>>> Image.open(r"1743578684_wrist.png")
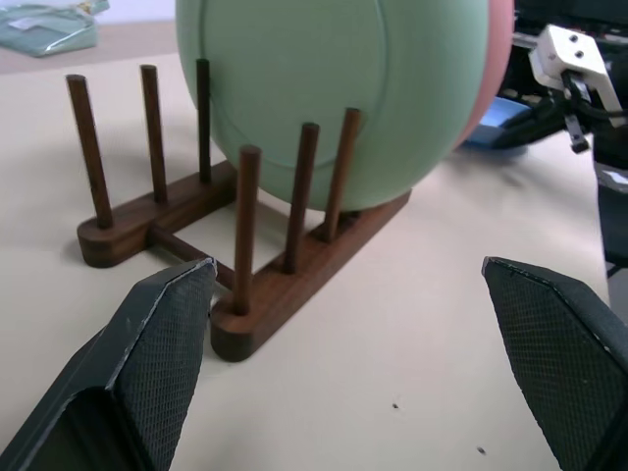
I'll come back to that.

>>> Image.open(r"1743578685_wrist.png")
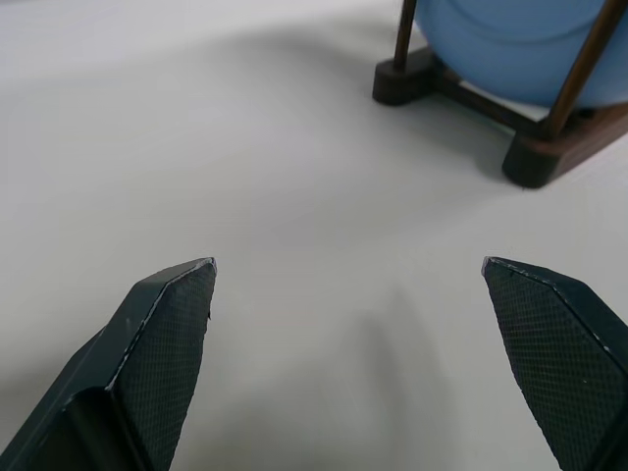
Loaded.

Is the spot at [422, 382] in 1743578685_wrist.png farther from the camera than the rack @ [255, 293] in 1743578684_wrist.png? no
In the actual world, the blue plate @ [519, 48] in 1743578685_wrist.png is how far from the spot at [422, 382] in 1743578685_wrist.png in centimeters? approx. 15.4 centimeters
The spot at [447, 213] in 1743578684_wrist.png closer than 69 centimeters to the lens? yes
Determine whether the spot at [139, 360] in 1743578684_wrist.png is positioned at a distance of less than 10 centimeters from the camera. yes
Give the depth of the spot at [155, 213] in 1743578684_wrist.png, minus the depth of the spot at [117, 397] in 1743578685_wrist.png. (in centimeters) 17.7 centimeters
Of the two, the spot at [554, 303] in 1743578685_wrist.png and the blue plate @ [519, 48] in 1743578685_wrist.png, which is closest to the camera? the spot at [554, 303] in 1743578685_wrist.png
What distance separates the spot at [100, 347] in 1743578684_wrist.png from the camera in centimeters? approx. 6.2 centimeters
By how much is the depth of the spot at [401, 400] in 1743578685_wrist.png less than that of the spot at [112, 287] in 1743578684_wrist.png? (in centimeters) 8.8 centimeters
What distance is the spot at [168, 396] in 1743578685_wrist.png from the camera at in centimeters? approx. 7.1 centimeters
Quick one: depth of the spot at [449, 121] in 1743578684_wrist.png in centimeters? approx. 19.0 centimeters
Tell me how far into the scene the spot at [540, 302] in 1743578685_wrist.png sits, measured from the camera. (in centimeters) approx. 7.8 centimeters
